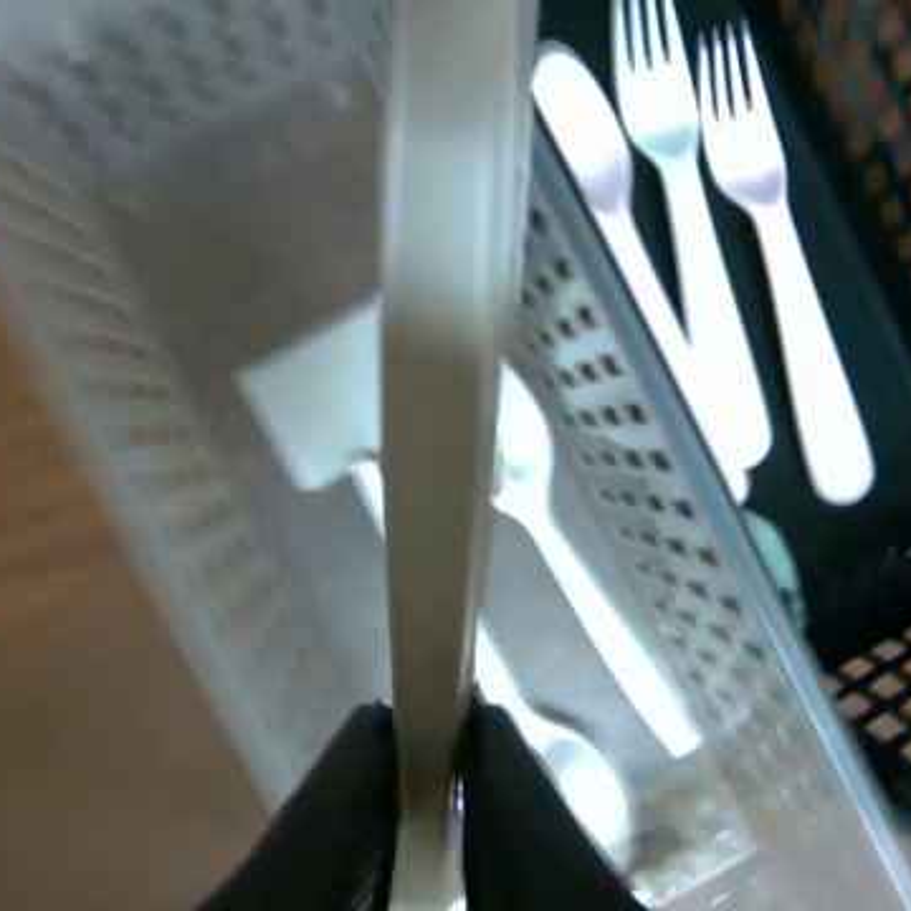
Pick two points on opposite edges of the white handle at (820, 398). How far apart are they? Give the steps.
Actual size ≈ 10.2 cm
Edge pixels: (764, 212), (852, 503)
Size in pixels = √((852 − 764)² + (503 − 212)²) = 304 px
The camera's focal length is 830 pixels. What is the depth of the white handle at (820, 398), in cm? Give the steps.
Depth = focal length × actual size ÷ size in pixels = 830 × 10.2 ÷ 304 = 27.8 cm
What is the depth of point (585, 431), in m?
0.251
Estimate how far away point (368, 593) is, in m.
0.277
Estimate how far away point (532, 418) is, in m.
0.271
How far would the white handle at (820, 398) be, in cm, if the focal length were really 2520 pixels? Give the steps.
Depth = focal length × actual size ÷ size in pixels = 2520 × 10.2 ÷ 304 = 84.6 cm
